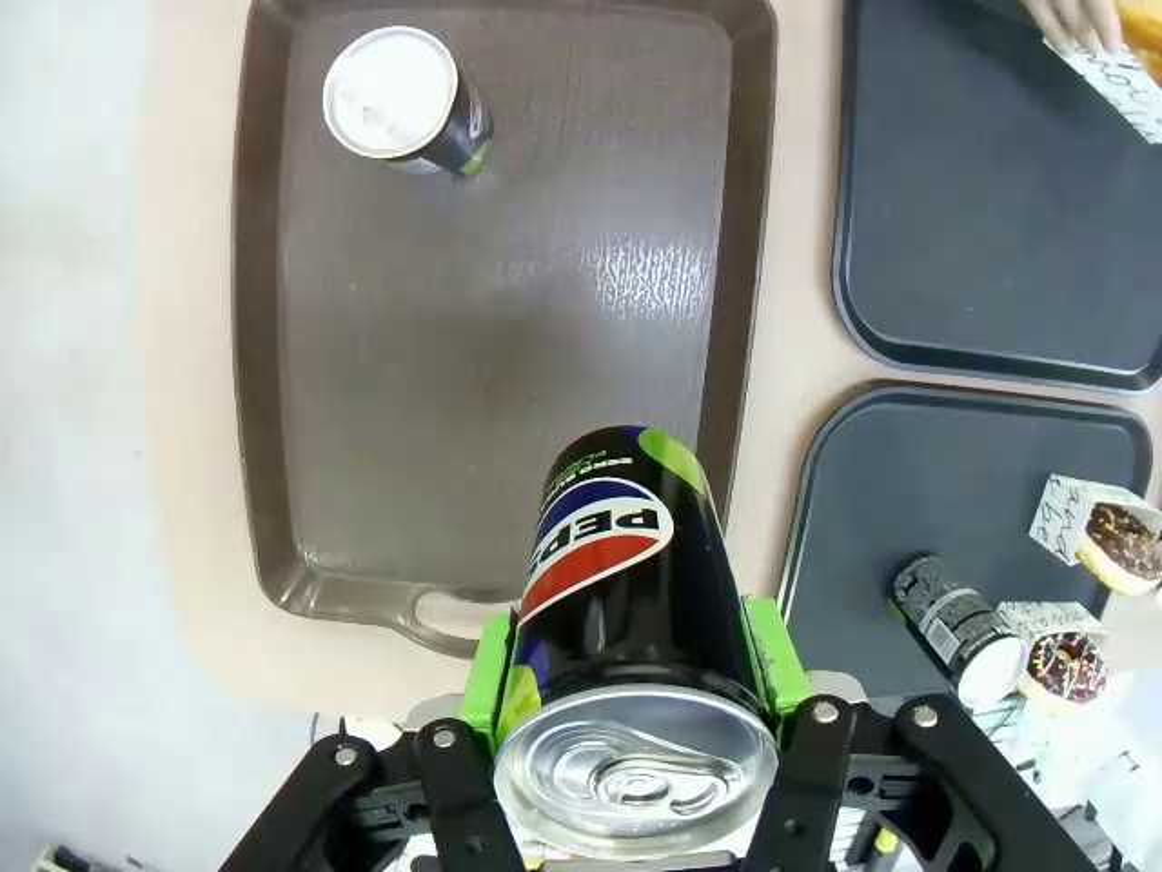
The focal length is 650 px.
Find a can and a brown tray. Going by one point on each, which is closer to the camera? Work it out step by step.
Can: pixel (636, 740), depth ≈ 9.9 cm
Brown tray: pixel (442, 327), depth ≈ 35.3 cm
Depths: 9.9 < 35.3
Answer: can
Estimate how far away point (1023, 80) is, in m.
0.309
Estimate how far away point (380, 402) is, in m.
0.366
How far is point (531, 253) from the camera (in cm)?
34.1
